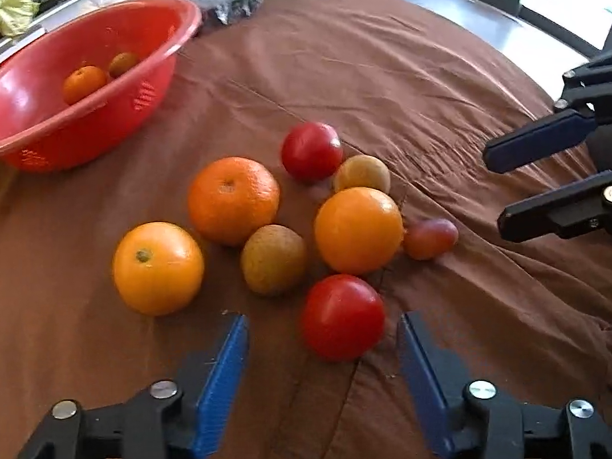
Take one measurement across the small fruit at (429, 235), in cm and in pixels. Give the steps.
Physical size ~ 1.7 cm
Edge pixels: (426, 220), (435, 258)
Size in the image = sqrt((435 - 426)**2 + (258 - 220)**2) = 39 px
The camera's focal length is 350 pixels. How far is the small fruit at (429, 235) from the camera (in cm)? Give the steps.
Depth = focal length * physical size / size in the image = 350 * 1.7 / 39 = 15.3 cm
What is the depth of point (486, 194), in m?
0.179
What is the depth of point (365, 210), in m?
0.134
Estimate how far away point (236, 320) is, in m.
0.109
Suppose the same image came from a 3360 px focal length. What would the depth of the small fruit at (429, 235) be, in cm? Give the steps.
Depth = focal length * physical size / size in the image = 3360 * 1.7 / 39 = 146.5 cm
